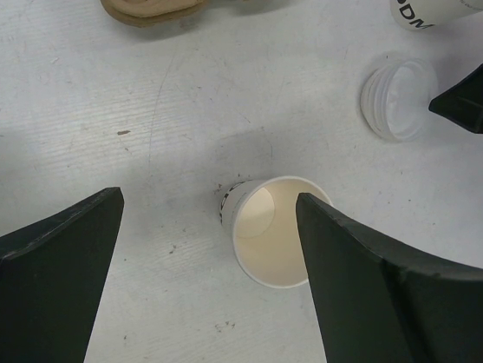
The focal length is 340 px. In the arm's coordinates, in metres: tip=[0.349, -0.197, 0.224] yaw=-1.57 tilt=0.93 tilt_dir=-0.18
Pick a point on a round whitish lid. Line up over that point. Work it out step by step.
Round whitish lid: at (399, 93)
Spot straight below the gripper: (169, 178)
Gap right in the image ≈ 0.259 m
Gap up in the image ≈ 0.097 m
Image right, in the arm's axes = (cos(yaw), sin(yaw)) = (cos(-1.57), sin(-1.57)) = (0.001, -1.000)
Image up, in the arm's axes = (-sin(yaw), cos(yaw)) = (1.000, 0.001)
Move = gap right × image right + gap up × image up = 0.259 × (0.001, -1.000) + 0.097 × (1.000, 0.001) = (0.097, -0.259) m
Target = tip + move = (0.349, -0.197) + (0.097, -0.259) = (0.446, -0.456) m
Distance to move = √(0.097² + (-0.259)²) = 0.277 m
Already lined up (within 0.02 m)? 0.277 ≥ 0.02, so no
